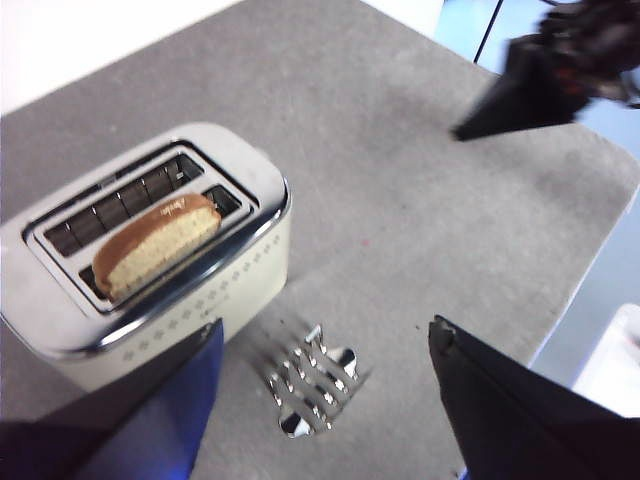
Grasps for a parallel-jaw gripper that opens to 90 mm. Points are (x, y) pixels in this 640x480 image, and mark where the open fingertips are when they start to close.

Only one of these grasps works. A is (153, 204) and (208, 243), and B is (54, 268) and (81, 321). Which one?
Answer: A

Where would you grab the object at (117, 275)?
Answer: [[158, 202], [202, 246]]

